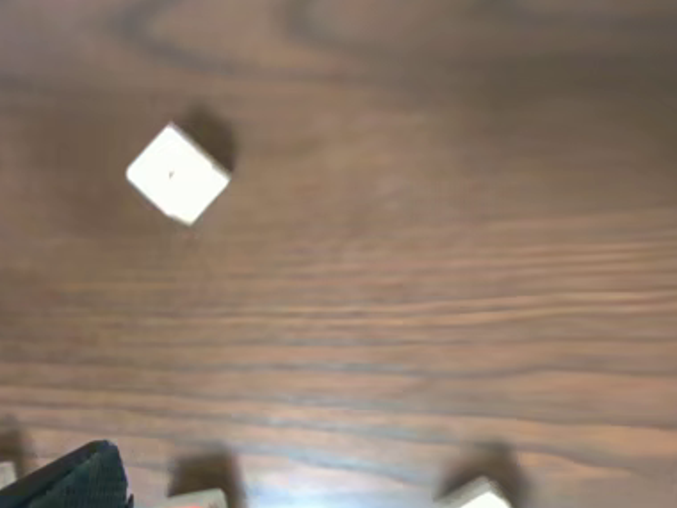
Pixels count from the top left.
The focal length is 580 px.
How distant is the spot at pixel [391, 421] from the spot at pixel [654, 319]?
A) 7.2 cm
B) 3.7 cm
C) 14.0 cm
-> C)
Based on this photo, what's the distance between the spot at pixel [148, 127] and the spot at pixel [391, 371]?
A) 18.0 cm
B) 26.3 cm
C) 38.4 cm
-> A)
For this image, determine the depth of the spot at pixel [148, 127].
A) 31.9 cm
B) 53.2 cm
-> A)
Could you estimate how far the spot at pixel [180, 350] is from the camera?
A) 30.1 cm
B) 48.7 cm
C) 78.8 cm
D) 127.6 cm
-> A)
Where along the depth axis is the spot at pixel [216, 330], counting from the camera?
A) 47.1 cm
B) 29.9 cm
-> B)
